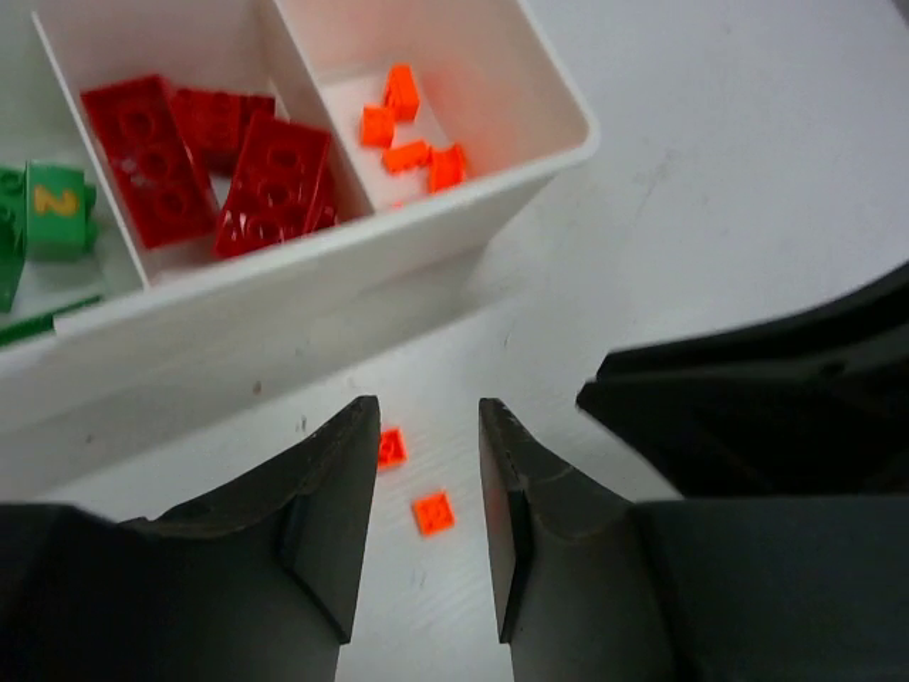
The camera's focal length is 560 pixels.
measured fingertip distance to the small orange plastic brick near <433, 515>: 12 centimetres
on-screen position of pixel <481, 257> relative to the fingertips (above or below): Above
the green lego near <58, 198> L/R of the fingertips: Left
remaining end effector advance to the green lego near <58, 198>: 10 centimetres
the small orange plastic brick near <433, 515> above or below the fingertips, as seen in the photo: Below
